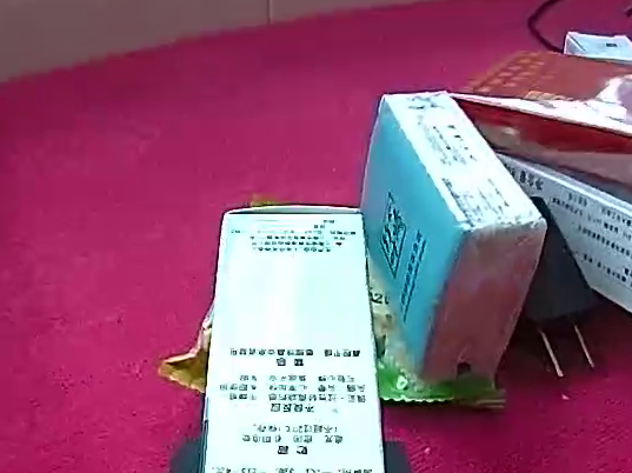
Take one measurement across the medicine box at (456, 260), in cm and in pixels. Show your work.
Actual size ≈ 8.3 cm
Endpoints: (444, 93), (465, 376)
Apparent size = √((465 − 444)² + (376 − 93)²) = 284 px
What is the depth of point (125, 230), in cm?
27.5
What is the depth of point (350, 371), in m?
0.11
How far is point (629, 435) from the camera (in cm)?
18.9
